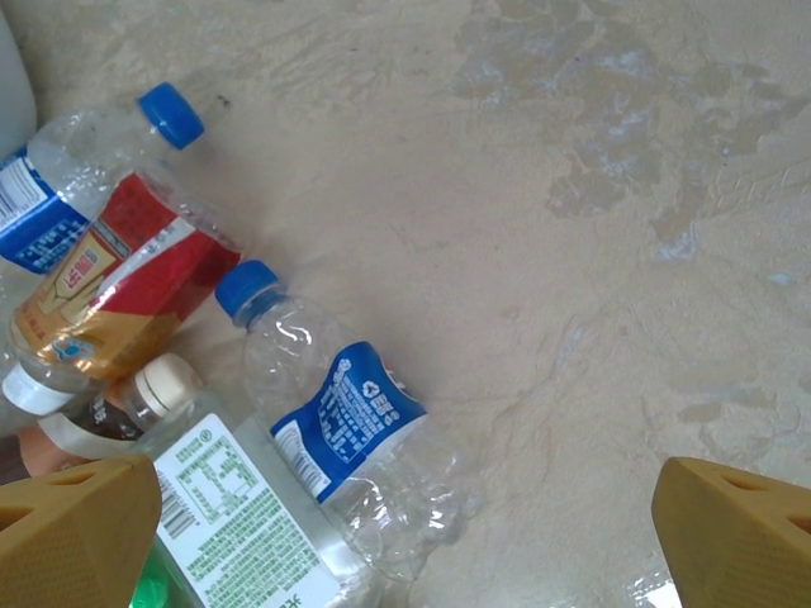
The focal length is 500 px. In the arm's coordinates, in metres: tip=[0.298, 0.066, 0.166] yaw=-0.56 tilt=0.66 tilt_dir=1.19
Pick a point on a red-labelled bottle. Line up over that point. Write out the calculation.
Red-labelled bottle: pixel (119, 272)
Going straight down, the gripper lands at: (452, 426)
Gap right in the image ≈ -0.140 m
Gap up in the image ≈ 0.067 m
Image right, in the arm's axes = (cos(yaw), sin(yaw)) = (cos(-0.56), sin(-0.56)) = (0.847, -0.531)
Image up, in the arm's axes = (-sin(yaw), cos(yaw)) = (0.531, 0.847)
Move = gap right × image right + gap up × image up = -0.140 × (0.847, -0.531) + 0.067 × (0.531, 0.847) = (-0.083, 0.131) m
New position = tip + move = (0.298, 0.066) + (-0.083, 0.131) = (0.215, 0.197) m
Distance to move = √((-0.083)² + 0.131²) = 0.155 m
Lined up before moving (within 0.02 m)? 0.155 ≥ 0.02, so no
